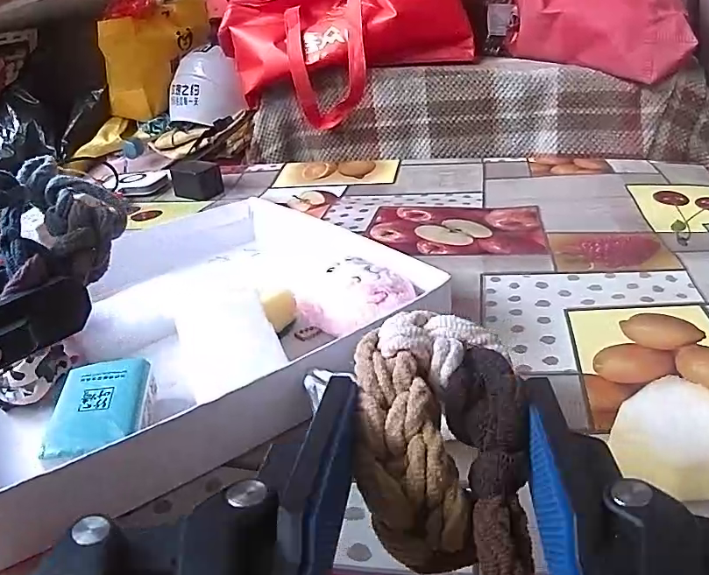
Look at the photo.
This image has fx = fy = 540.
[request] delta depth point (x=633, y=314) vs point (x=498, y=499) in mm? Number only.
[reply] 216
[request] delta depth the table near (x=533, y=297) vs point (x=622, y=342) in mm? Number only.
[reply] 62
[request] delta depth point (x=322, y=360) vs point (x=675, y=477) in mm? Number only.
[reply] 81
[request] Judging from the image, how far is the table near (x=533, y=297) from point (x=675, y=477) in mm? Number only.
[reply] 193
[request] is point (x=179, y=134) closer than 1600 millimetres to the camera
Write 1 for yes and 0 for no.
[reply] 1
